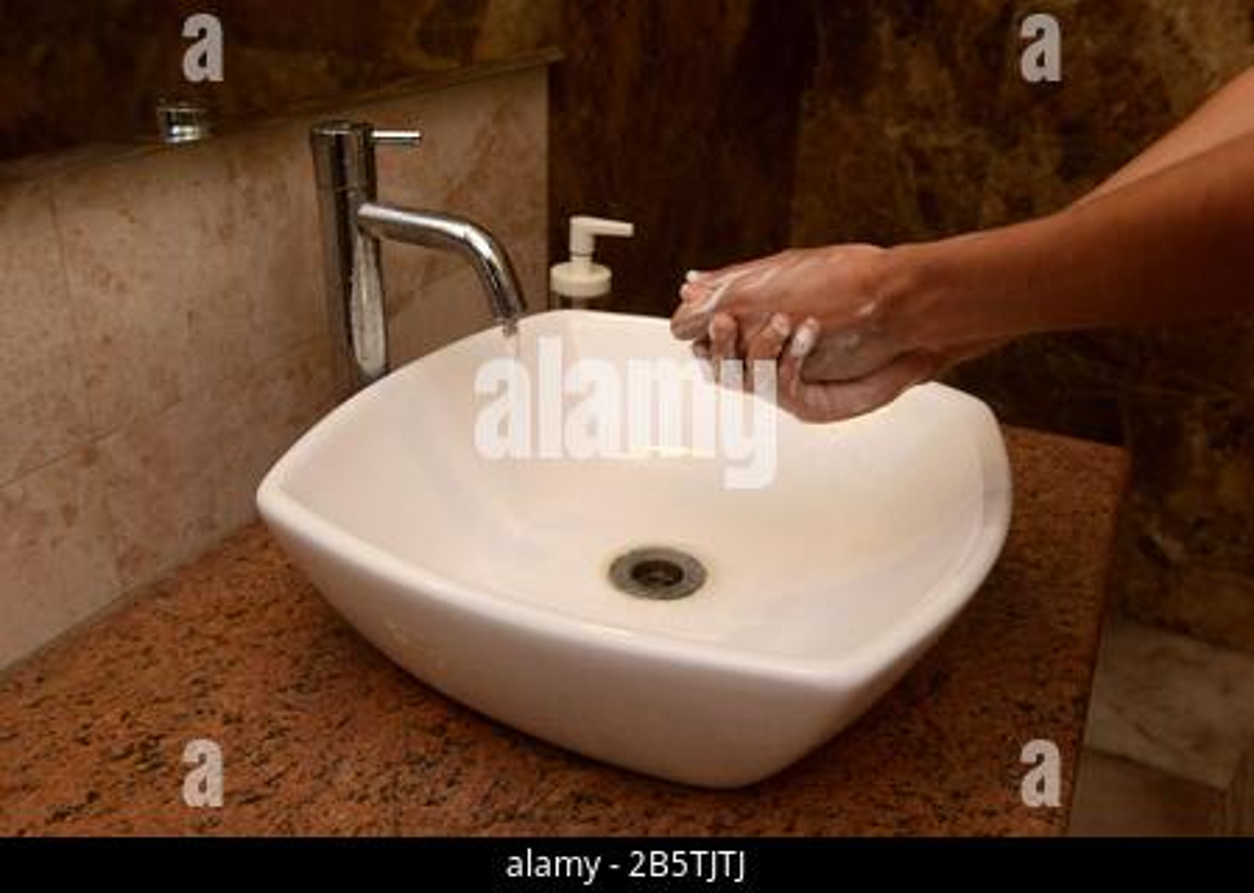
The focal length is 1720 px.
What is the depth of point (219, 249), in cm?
93.5
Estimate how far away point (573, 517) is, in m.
1.017
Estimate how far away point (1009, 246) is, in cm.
83.0
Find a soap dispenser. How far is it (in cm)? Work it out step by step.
Position in the image: (582, 266)
Opposite edges: (568, 305), (601, 219)
Apparent span = √((601 - 568)² + (305 - 219)²) = 92 px
Actual span ≈ 5.9 cm
Distance = focal length · actual span / apparent span = 1720 · 5.9 / 92 = 110.3 cm
